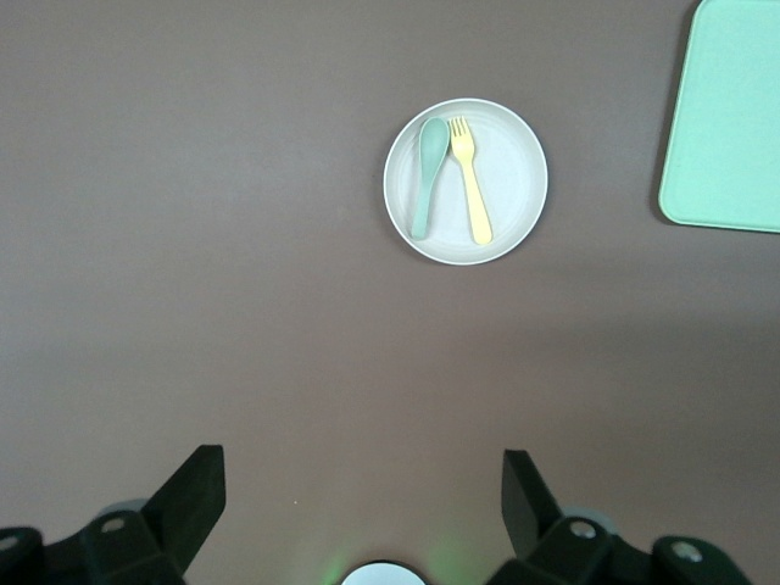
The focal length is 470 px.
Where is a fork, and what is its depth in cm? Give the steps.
Pixel: (461, 140)
Opposite edges: (456, 117), (485, 243)
Size in pixels = sqrt((485 - 456)**2 + (243 - 117)**2) = 129 px
Real size ~ 15.9 cm
Distance from the camera = focal length * real size / size in pixels = 470 * 15.9 / 129 = 57.9 cm
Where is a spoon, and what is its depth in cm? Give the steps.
Pixel: (434, 134)
Opposite edges: (425, 235), (436, 118)
Size in pixels = sqrt((436 - 425)**2 + (235 - 118)**2) = 118 px
Real size ~ 14.2 cm
Distance from the camera = focal length * real size / size in pixels = 470 * 14.2 / 118 = 56.6 cm
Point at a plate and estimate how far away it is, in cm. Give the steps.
Pixel: (510, 165)
Opposite edges: (465, 99), (465, 265)
Size in pixels = 265 - 99 = 166 px
Real size ~ 20.3 cm
Distance from the camera = focal length * real size / size in pixels = 470 * 20.3 / 166 = 57.5 cm
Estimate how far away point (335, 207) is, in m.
0.618
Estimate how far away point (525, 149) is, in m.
0.584
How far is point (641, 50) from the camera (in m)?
0.559
